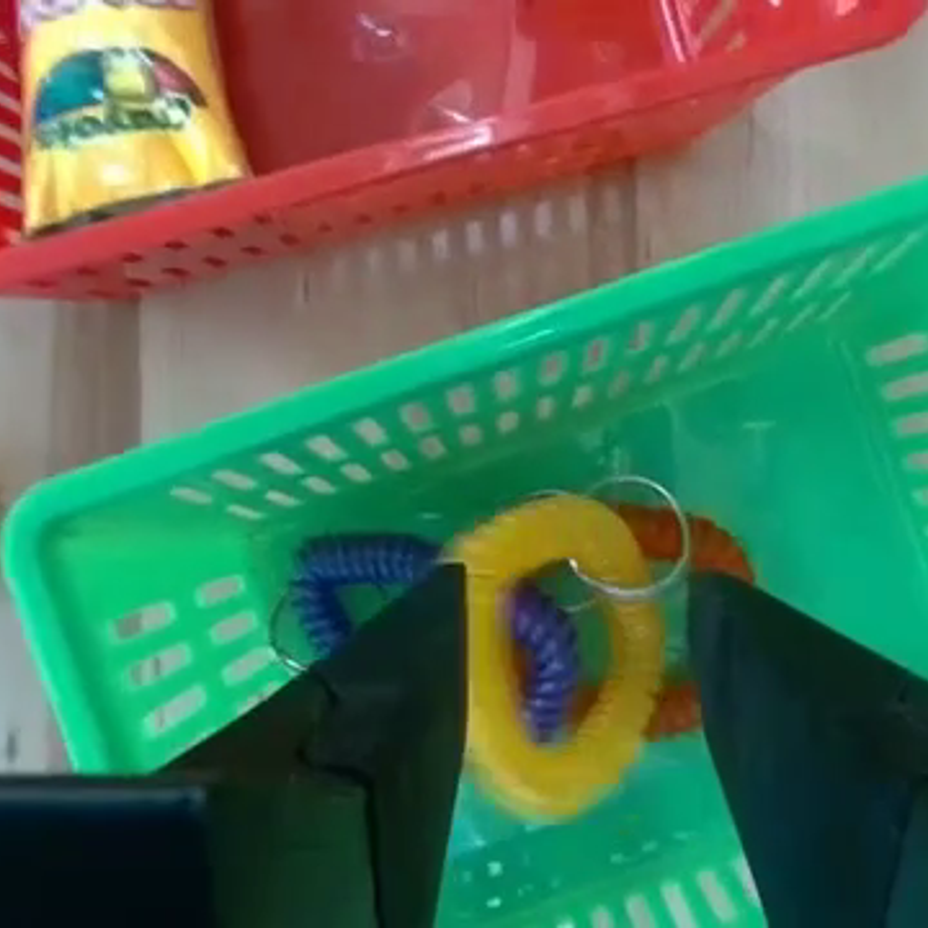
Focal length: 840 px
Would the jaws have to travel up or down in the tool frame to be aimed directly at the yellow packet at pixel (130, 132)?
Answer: up
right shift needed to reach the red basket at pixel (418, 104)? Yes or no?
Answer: no
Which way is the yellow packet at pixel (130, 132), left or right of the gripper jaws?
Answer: left
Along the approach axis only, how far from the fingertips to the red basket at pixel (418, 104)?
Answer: 8.2cm
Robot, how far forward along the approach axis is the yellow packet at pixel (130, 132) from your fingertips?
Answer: 3.4cm
